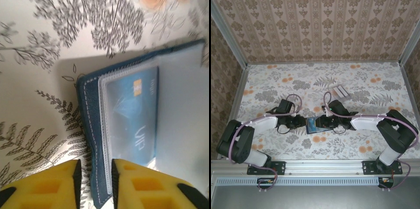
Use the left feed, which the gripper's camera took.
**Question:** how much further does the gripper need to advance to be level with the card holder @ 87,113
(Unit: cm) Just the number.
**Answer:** 1.5

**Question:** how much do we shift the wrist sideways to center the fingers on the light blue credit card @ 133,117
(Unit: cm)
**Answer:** 2.5 right

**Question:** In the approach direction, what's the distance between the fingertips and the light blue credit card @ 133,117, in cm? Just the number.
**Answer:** 3.1

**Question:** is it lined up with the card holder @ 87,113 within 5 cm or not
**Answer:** Yes

